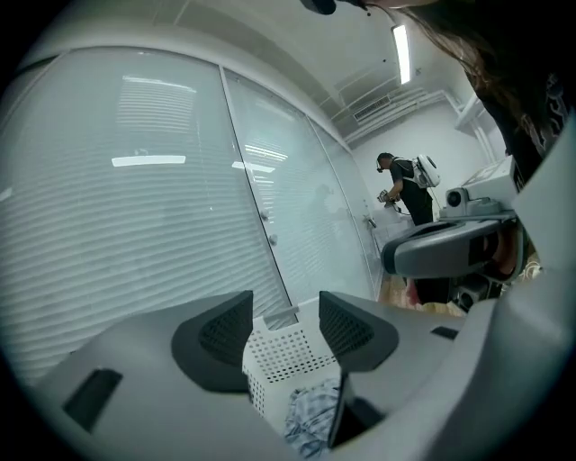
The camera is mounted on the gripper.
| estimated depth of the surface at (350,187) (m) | 1.58 |
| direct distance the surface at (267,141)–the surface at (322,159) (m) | 0.70 |
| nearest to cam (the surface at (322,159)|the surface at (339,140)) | surface at (322,159) |
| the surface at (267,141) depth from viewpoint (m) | 0.66 |
